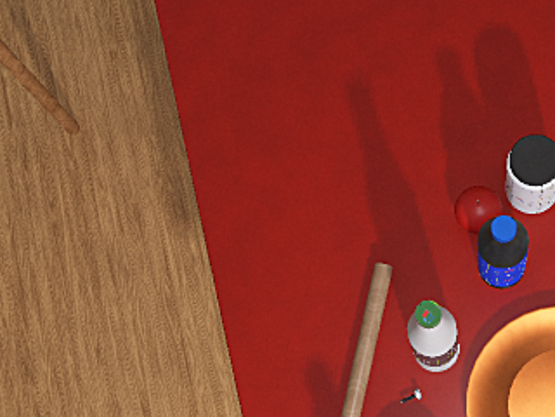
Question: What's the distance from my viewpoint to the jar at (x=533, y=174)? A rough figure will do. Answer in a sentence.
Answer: In camera coordinates, the jar at (x=533, y=174) has a depth of 144 cm.

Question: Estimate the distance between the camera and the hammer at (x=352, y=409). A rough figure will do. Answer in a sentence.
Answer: Relative to the camera, the hammer at (x=352, y=409) sits at a depth of 150 cm.

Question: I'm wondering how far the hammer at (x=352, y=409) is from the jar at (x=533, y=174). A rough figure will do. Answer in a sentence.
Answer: The straight-line distance between the jar at (x=533, y=174) and the hammer at (x=352, y=409) is 38 cm.

